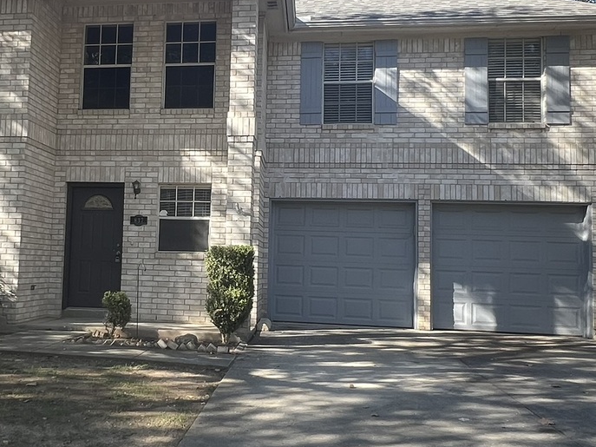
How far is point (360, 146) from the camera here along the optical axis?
12.6 meters

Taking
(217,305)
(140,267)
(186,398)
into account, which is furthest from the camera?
(140,267)

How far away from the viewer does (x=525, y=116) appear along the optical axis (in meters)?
12.7

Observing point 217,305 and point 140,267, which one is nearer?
point 217,305

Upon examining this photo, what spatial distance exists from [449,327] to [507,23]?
17.5 feet

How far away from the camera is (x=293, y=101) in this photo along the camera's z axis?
41.9ft

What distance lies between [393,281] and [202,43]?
5.39 metres

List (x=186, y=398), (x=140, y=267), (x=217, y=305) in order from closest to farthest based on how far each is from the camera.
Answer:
(x=186, y=398) < (x=217, y=305) < (x=140, y=267)

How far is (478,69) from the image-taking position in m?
12.7

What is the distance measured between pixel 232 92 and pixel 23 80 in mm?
3311

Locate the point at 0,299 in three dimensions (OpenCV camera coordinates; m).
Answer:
(-4.48, 1.16, 9.73)

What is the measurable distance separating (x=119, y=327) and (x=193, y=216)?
97.0 inches

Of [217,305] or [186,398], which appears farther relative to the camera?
[217,305]

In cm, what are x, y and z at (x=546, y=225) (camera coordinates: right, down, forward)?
(422, 1, 1265)

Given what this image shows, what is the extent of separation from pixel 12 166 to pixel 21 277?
1.73 m

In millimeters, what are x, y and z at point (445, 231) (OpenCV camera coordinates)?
(2542, 125, 12629)

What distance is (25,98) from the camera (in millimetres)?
10133

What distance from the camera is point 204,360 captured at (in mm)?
8284

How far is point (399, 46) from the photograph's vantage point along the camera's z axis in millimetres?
12790

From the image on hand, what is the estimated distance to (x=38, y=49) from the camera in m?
10.6

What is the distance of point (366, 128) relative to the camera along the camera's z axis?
1265 centimetres

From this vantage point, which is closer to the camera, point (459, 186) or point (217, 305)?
point (217, 305)

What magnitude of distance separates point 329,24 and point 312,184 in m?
2.91
